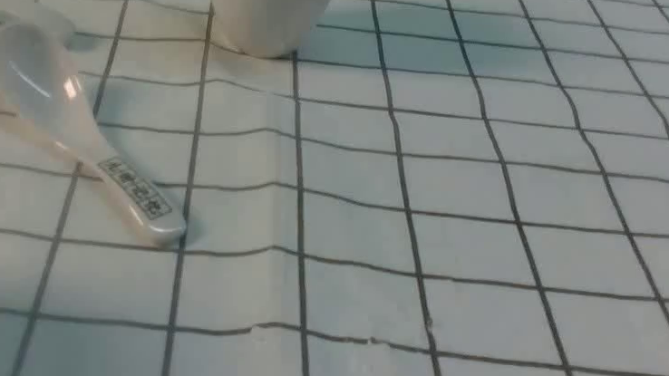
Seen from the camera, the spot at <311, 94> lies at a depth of 16.4 inches.
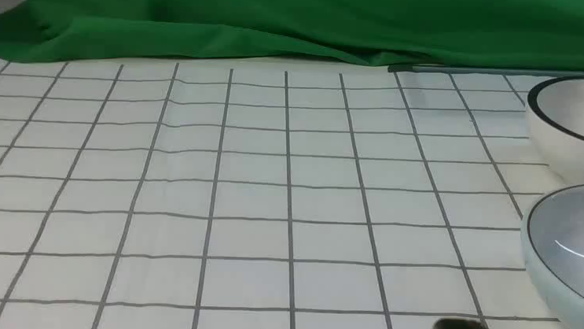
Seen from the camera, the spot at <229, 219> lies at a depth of 16.5 inches.
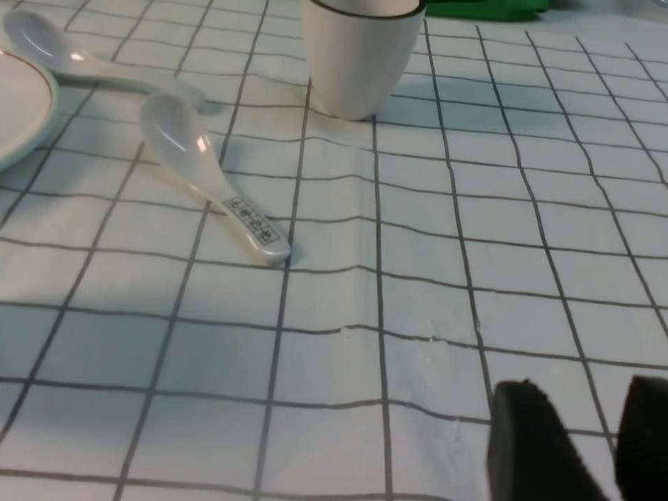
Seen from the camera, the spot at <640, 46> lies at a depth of 23.1 inches.
